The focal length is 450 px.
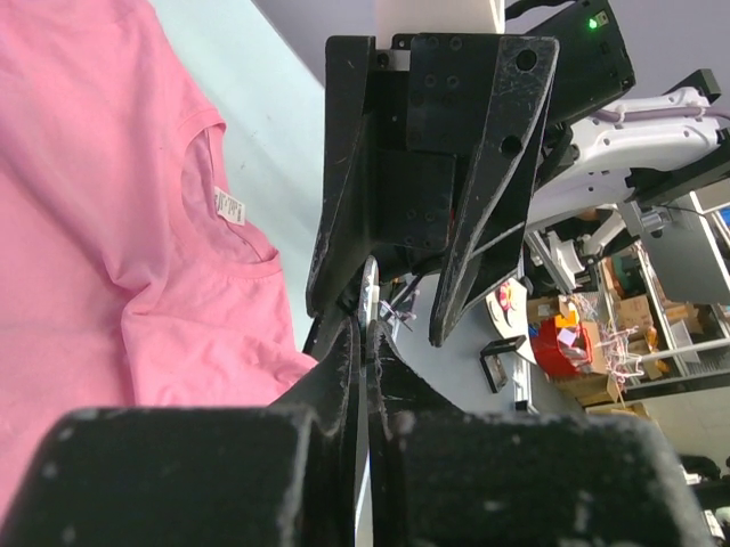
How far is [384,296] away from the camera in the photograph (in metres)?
0.640

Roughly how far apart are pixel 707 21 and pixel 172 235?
735 millimetres

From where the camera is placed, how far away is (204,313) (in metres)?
0.399

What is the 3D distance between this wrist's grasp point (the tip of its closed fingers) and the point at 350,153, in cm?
8.2

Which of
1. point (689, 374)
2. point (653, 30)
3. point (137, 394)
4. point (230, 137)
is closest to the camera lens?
point (137, 394)

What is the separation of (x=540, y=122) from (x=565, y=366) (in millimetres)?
3601

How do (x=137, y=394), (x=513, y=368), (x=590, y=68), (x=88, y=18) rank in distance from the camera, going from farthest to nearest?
(x=513, y=368), (x=88, y=18), (x=137, y=394), (x=590, y=68)

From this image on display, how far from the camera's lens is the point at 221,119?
481 mm

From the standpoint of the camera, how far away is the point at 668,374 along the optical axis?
365.5cm

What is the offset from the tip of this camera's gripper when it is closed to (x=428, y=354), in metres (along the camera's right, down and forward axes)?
(0.092, 0.101, 0.530)

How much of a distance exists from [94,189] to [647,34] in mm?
721

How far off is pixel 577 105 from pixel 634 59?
1.750 ft

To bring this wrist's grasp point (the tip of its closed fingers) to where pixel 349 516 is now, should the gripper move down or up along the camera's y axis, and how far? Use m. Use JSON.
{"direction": "down", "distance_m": 0.020}

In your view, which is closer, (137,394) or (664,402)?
(137,394)

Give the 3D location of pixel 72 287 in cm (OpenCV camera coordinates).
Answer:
(-21.5, 0.8, 32.0)

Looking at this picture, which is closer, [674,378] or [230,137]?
[230,137]

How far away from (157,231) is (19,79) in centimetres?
14.2

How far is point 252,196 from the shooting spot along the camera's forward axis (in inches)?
19.73

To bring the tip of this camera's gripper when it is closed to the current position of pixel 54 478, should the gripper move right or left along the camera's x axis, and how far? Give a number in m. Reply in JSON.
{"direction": "left", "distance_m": 0.020}

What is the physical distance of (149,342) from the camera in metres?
0.336

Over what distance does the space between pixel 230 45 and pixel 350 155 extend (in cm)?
47.5

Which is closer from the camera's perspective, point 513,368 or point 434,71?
point 434,71

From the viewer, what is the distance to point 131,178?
15.00 inches

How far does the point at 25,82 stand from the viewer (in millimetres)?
328

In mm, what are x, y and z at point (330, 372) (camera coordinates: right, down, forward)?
(-9, 21, 98)

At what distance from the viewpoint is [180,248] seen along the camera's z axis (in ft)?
1.309

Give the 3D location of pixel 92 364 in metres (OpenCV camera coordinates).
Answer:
(-0.196, 0.062, 0.313)
